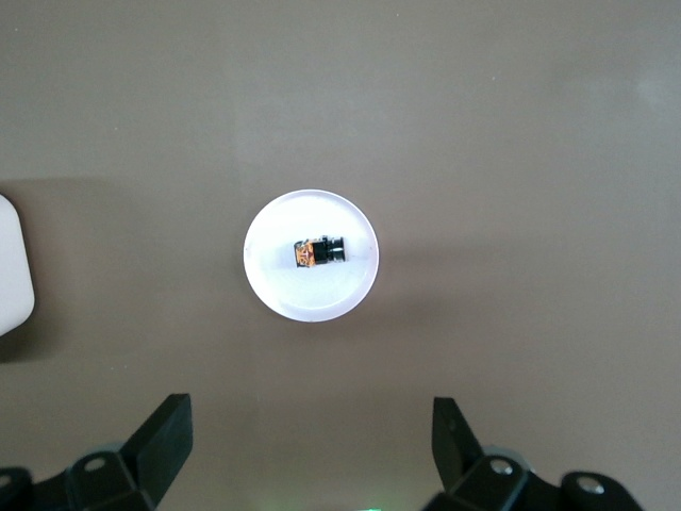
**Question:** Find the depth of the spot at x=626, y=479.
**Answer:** 26.1 inches

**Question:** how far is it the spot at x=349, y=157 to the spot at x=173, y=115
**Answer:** 9.5 inches

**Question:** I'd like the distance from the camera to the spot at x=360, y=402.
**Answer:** 24.7 inches

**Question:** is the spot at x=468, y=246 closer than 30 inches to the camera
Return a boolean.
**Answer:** true

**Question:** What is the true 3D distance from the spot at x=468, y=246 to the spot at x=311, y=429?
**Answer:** 14.4 inches

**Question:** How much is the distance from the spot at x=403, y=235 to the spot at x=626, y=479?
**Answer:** 21.5 inches

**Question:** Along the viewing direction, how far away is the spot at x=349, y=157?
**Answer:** 22.0 inches

